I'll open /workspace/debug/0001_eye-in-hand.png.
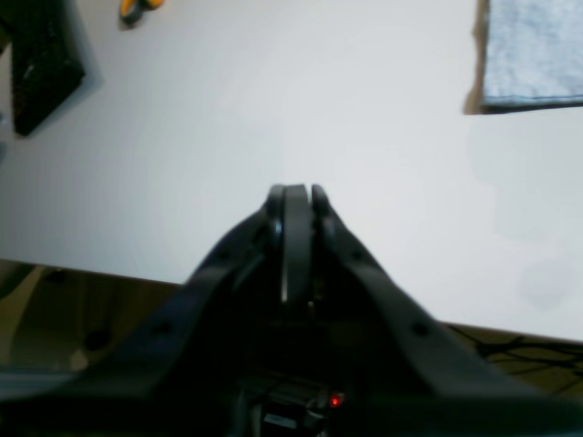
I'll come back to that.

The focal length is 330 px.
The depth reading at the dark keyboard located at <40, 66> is 19.6 inches.
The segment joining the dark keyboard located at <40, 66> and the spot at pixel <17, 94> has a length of 2.4 inches.
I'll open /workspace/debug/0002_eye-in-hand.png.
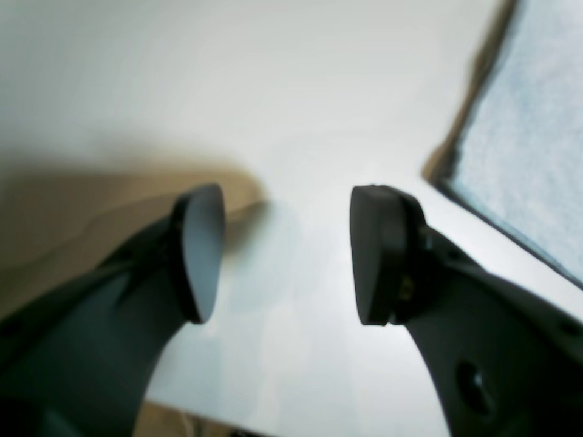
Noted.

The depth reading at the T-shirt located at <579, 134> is 8.1 inches.
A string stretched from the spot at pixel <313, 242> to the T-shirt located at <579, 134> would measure 7.5 inches.
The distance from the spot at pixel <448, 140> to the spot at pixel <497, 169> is 1.4 inches.
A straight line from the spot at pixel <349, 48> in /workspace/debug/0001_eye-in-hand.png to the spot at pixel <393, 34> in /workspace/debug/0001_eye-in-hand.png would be 1.4 inches long.
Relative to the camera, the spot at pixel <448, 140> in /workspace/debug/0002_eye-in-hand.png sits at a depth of 7.1 inches.
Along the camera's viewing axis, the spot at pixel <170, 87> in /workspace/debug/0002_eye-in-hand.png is 5.6 inches out.
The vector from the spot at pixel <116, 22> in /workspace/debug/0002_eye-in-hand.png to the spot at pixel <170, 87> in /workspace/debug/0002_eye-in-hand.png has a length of 1.3 inches.
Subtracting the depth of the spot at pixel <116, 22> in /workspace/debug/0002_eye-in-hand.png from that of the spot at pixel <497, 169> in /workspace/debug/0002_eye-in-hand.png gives 2.0 inches.
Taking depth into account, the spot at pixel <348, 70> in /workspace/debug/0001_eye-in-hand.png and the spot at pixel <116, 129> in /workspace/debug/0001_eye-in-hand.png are 10.8 inches apart.
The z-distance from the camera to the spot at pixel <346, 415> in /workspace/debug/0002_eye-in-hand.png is 6.0 inches.
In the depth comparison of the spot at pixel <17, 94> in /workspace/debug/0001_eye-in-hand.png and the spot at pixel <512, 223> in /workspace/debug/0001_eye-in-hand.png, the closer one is the spot at pixel <512, 223> in /workspace/debug/0001_eye-in-hand.png.
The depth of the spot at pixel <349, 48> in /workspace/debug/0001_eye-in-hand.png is 11.0 inches.
